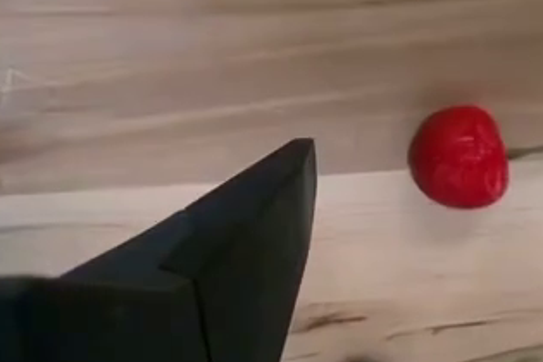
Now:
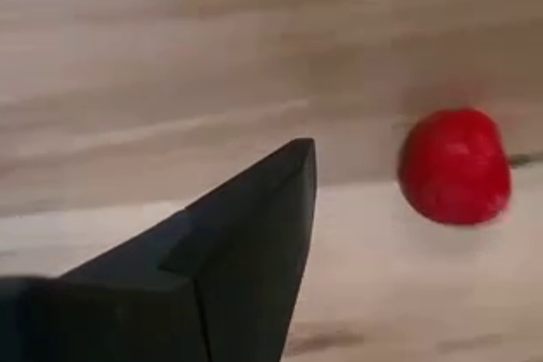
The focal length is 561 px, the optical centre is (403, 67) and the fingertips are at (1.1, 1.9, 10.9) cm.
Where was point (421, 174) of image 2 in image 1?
[429, 163]
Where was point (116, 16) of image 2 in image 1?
[160, 12]
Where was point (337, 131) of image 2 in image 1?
[355, 123]
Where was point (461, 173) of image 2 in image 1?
[465, 163]
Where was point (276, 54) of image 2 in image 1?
[301, 52]
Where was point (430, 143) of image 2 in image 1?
[438, 135]
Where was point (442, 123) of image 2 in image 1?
[448, 117]
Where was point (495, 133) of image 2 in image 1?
[495, 128]
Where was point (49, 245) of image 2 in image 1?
[83, 221]
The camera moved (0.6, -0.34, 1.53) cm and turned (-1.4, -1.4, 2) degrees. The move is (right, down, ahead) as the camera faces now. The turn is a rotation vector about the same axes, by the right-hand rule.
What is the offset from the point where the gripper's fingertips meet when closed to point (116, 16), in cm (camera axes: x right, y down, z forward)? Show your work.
Match in image 1: (160, 12)
Lens distortion: small
Corrected for the turn = (160, 12) rotated by (1.4, 1.4, -2) degrees = (174, 7)
Parallax in x = 174 - 116 = 58 px
Pixels from centre = 174 - 403 = -229 px
Depth = (focal length * move right - pixels from centre * move ahead) / parallax = (561 * 0.6 - (-229) * 1.53) / 58 = (336.6 - (-350.37)) / 58 = 686.97 / 58 = 11.8 cm
Right of the camera = (x - centre x) * depth / focal length = (116 - 403) * 11.8 / 561 = -6.0 cm
Down from the camera = (y - centre y) * depth / focal length = (16 - 67) * 11.8 / 561 = -1.1 cm
Offset = (right, down, depth) - fingertips = (-6.0, -1.1, 11.8) - (1.1, 1.9, 10.9) = (-7.1, -3.0, 0.9) cm
Would closing now pinch that exact spot? no
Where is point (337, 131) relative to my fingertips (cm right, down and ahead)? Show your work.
Match in image 1: (355, 123)
Lens distortion: small
Corrected for the turn = (355, 123) rotated by (1.4, 1.4, -2) degrees = (371, 110)
Parallax in x = 371 - 337 = 34 px
Pixels from centre = 371 - 403 = -32 px
Depth = (focal length * move right - pixels from centre * move ahead) / parallax = (561 * 0.6 - (-32) * 1.53) / 34 = (336.6 - (-48.96)) / 34 = 385.56 / 34 = 11.3 cm
Right of the camera = (x - centre x) * depth / focal length = (337 - 403) * 11.3 / 561 = -1.3 cm
Down from the camera = (y - centre y) * depth / focal length = (131 - 67) * 11.3 / 561 = 1.3 cm
Offset = (right, down, depth) - fingertips = (-1.3, 1.3, 11.3) - (1.1, 1.9, 10.9) = (-2.4, -0.6, 0.4) cm
Would closing now pinch that exact spot? maybe
